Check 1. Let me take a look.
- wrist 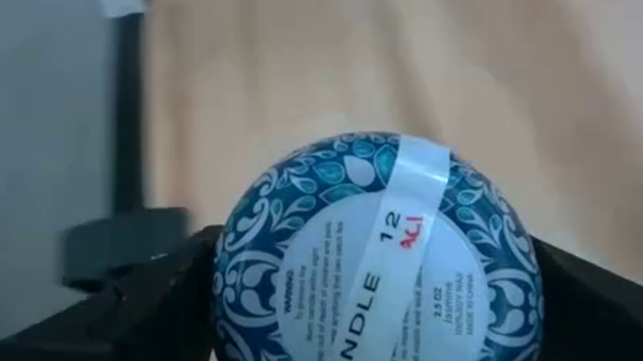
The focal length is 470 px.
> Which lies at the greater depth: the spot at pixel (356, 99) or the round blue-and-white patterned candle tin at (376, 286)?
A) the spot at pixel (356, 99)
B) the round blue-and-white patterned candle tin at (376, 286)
A
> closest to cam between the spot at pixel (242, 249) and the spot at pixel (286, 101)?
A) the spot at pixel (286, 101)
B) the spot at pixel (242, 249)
B
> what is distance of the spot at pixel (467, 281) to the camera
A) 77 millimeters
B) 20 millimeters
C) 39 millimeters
A
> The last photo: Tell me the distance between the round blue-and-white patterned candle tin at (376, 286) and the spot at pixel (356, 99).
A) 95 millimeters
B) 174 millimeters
B
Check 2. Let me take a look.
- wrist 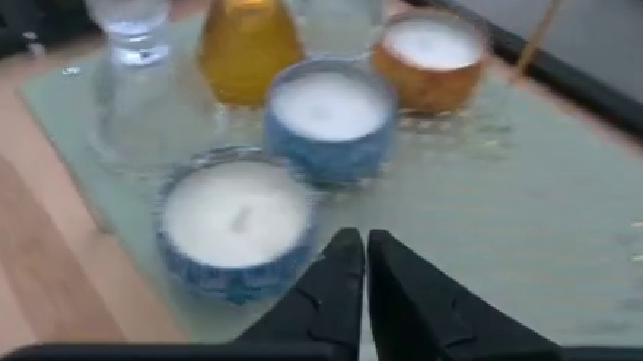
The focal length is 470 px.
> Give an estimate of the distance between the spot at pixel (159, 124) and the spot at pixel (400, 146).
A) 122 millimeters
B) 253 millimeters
A
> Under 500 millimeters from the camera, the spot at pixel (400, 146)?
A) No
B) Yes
B
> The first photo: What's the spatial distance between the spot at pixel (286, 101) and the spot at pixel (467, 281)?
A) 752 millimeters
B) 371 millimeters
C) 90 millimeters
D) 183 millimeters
D
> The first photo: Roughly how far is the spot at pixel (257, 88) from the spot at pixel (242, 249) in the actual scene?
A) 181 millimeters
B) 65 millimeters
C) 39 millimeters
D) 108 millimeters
A
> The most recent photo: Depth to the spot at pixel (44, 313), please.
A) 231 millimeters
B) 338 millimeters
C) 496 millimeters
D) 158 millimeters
B
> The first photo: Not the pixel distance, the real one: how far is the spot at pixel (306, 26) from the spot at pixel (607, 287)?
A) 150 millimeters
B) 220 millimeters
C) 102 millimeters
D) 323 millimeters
B
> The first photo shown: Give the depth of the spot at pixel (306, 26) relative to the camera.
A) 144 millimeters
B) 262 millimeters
B
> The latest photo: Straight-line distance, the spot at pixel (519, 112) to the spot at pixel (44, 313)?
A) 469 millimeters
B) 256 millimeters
A
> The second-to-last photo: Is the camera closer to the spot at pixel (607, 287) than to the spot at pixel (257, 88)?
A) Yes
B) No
A
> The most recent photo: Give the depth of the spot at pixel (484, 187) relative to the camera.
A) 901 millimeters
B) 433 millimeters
B
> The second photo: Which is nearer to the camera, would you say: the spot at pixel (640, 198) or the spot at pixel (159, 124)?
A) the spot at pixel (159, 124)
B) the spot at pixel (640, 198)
A
